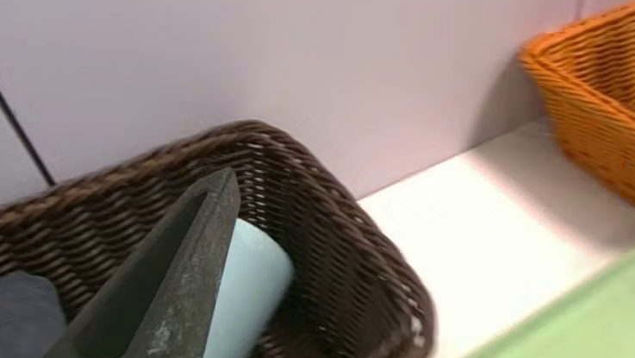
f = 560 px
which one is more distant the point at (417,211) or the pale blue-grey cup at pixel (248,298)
The point at (417,211)
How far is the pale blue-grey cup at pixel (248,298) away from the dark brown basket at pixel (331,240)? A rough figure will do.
Around 0.05 m
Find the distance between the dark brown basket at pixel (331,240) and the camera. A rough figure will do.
Around 0.30 m
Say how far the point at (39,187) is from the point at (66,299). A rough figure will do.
Around 0.07 m
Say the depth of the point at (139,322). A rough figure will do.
Around 0.09 m
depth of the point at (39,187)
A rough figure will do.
Around 0.32 m
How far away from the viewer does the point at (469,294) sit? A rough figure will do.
Around 0.35 m
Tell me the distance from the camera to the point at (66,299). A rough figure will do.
Around 0.34 m
